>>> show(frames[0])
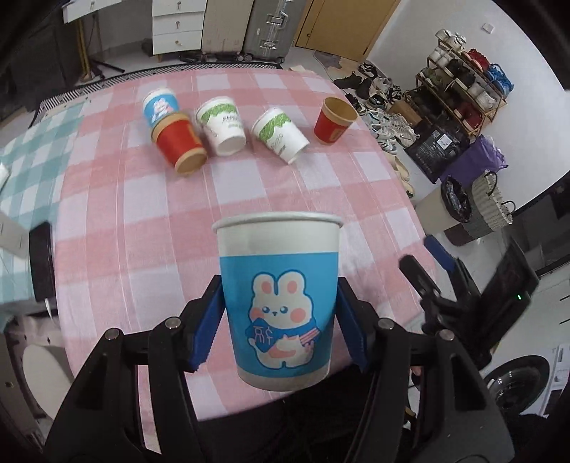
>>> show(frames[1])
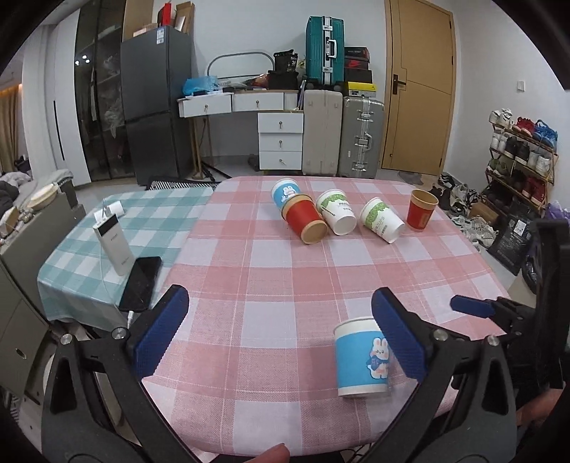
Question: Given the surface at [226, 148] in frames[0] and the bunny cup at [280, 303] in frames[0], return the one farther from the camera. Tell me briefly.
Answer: The surface at [226, 148] in frames[0] is deeper.

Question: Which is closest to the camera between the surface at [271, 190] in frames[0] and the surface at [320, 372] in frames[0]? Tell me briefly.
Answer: The surface at [320, 372] in frames[0] is nearer.

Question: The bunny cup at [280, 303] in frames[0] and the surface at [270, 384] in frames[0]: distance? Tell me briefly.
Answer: Best guess: 0.045 metres.

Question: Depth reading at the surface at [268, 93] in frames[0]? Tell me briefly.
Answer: Looks like 0.456 metres.

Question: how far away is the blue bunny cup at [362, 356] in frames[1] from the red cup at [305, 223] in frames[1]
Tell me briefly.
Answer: ~0.263 metres

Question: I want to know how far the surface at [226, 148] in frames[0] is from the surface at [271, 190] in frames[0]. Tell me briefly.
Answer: Just about 0.101 metres.

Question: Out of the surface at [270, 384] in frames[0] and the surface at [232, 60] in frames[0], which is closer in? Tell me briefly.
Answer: The surface at [270, 384] in frames[0], by the look of it.

